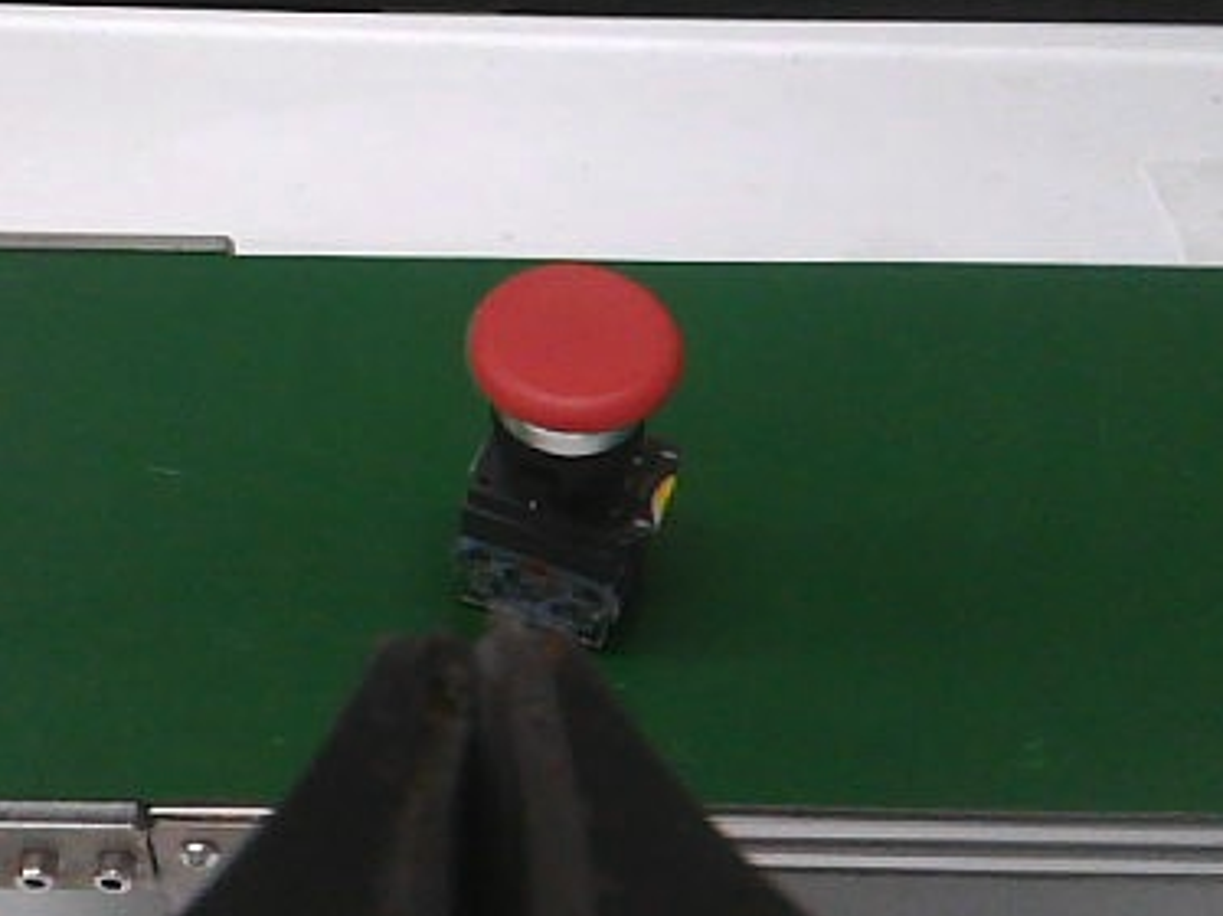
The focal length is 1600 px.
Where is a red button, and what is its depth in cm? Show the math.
Location: (573, 345)
Edge pixels: (469, 348), (681, 348)
Size in the image = 681 - 469 = 212 px
Physical size: about 3.8 cm
Depth = focal length * physical size / size in the image = 1600 * 3.8 / 212 = 28.7 cm
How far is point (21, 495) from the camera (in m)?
0.352
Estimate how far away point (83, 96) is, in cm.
54.9
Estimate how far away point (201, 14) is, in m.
0.582
